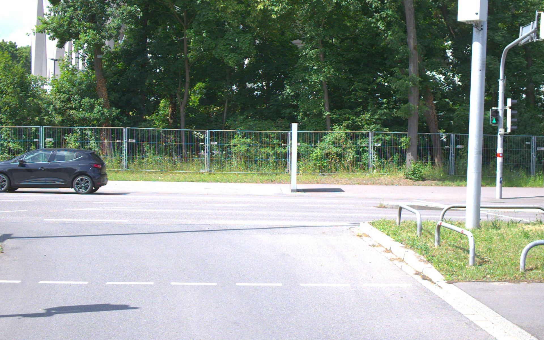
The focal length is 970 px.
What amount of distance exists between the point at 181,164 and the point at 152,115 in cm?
514

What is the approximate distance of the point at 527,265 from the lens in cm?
1125

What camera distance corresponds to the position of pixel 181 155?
43.9 metres

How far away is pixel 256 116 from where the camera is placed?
45.8 meters

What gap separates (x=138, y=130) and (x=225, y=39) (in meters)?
6.29

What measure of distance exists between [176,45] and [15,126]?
900 centimetres

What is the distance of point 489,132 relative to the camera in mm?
42779

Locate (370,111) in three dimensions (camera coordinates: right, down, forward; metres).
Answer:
(4.48, -2.45, 43.44)

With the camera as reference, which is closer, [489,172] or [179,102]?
[489,172]

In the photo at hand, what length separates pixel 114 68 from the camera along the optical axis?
4510 centimetres

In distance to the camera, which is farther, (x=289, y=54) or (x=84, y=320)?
(x=289, y=54)

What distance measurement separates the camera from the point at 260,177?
40.3 m

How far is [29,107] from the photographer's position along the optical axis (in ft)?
139

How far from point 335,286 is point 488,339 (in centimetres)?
275

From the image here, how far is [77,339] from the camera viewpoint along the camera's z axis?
24.7 feet

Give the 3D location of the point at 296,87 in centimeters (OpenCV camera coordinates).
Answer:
(121, -362, 4466)

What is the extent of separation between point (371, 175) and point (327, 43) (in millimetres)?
6528

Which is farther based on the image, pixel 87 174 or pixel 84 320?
pixel 87 174

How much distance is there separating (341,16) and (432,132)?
6469 millimetres

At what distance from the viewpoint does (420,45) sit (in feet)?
128

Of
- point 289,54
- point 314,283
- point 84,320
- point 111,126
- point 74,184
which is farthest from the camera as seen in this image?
point 289,54

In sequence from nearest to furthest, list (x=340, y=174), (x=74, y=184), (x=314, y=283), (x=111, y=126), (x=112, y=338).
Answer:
(x=112, y=338), (x=314, y=283), (x=74, y=184), (x=340, y=174), (x=111, y=126)

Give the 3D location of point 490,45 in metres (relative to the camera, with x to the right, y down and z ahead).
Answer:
(9.95, -5.44, 43.76)
